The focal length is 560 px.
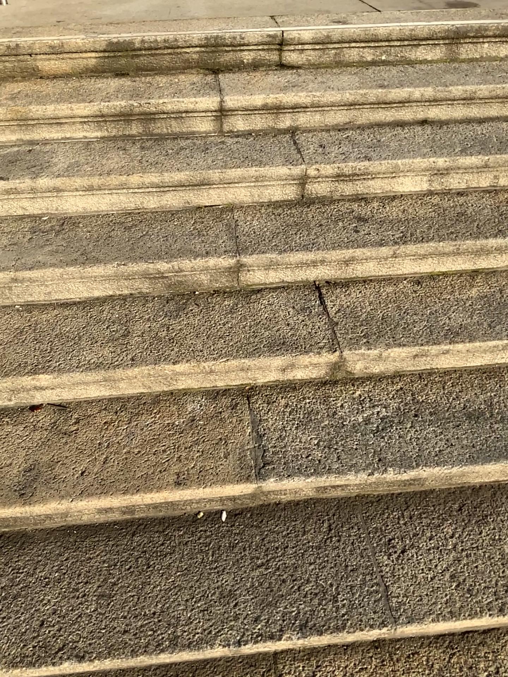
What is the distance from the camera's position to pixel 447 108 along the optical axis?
2.04 metres

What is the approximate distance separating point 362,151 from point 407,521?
3.94ft

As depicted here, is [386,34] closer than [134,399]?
No

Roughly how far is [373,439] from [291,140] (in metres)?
1.12

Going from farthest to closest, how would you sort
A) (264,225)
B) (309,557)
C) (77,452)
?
(264,225) → (77,452) → (309,557)

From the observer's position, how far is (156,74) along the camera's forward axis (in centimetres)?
219

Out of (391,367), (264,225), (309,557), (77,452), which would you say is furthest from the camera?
(264,225)

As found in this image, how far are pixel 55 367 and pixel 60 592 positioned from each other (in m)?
0.55

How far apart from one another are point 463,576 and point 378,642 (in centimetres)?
26

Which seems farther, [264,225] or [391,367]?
[264,225]

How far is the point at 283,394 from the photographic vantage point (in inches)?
62.7

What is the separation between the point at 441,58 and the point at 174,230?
135cm

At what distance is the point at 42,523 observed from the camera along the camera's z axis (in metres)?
1.36

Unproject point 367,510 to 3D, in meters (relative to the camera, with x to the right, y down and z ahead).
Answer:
(0.30, 0.46, 1.44)

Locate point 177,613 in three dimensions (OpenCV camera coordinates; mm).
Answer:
(-166, 621, 1232)

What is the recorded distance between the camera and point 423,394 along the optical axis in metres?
1.58

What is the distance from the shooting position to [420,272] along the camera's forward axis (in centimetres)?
177

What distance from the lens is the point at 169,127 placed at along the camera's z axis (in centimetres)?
201

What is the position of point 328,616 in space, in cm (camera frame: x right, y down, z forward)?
(16, 62, 123)

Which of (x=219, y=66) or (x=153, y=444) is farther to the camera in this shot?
(x=219, y=66)

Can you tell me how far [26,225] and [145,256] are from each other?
46 centimetres

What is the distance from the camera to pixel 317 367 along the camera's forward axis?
155 centimetres

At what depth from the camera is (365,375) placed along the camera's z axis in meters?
1.61
